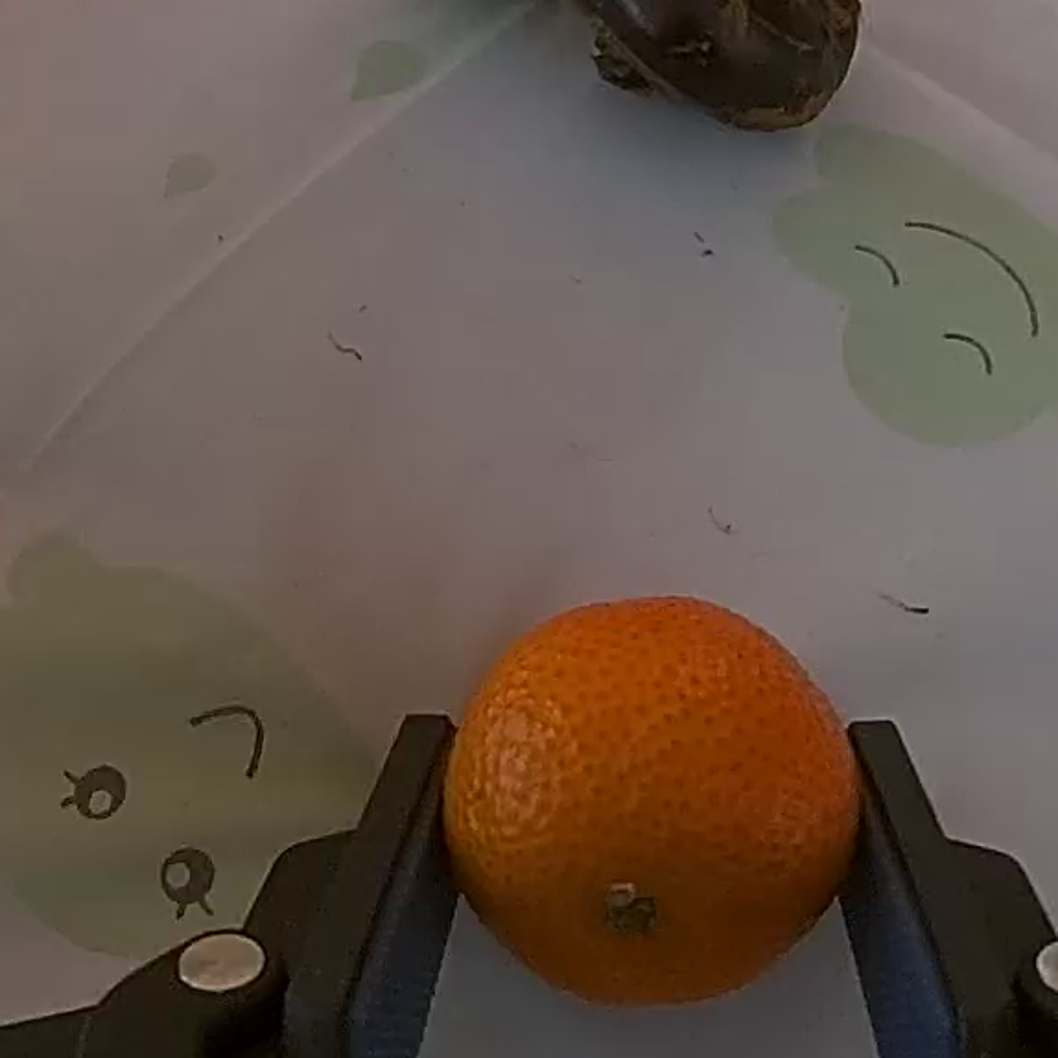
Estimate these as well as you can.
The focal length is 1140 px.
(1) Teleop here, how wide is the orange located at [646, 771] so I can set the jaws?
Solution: 37 millimetres
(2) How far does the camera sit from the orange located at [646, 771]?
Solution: 92 millimetres
